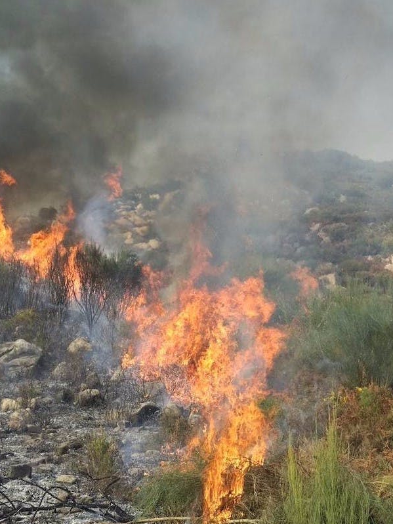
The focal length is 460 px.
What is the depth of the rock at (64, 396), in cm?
799.2
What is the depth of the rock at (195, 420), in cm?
692.6
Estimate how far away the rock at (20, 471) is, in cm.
504.3
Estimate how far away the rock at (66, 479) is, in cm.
501.6
